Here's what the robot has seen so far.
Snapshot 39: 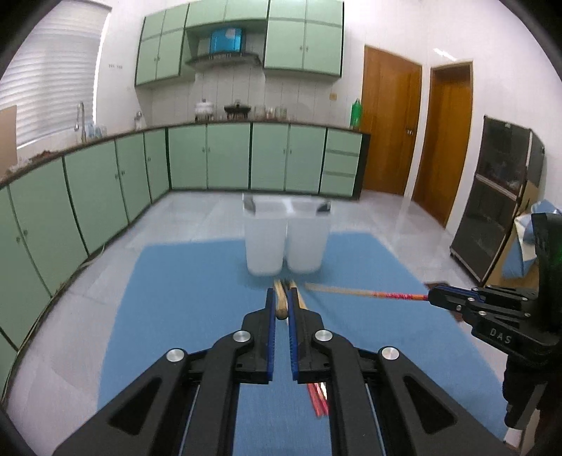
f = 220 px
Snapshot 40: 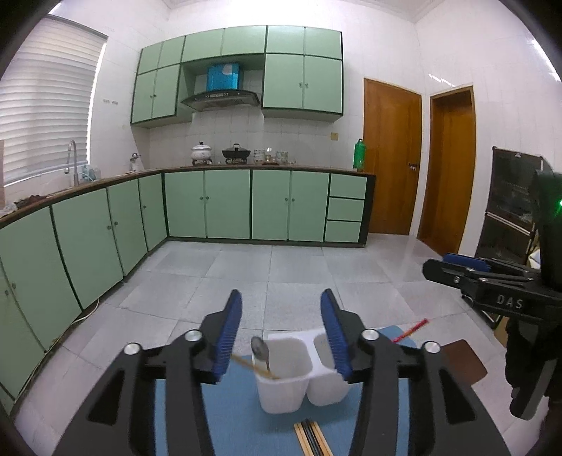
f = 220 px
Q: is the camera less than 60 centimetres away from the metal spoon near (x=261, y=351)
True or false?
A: true
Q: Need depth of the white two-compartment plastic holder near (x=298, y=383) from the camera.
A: about 21 centimetres
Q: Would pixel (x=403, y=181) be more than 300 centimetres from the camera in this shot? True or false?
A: false
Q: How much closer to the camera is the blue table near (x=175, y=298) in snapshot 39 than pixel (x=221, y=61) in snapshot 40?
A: 131 centimetres
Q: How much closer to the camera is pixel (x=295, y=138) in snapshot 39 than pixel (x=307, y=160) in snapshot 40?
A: 42 centimetres
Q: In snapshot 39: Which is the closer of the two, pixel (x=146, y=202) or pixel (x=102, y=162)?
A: pixel (x=102, y=162)
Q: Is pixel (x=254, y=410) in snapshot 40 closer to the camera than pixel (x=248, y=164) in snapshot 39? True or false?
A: true
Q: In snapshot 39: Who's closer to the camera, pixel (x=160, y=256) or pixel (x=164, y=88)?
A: pixel (x=160, y=256)
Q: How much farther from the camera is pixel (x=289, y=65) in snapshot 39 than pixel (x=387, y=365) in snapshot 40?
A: 152 centimetres
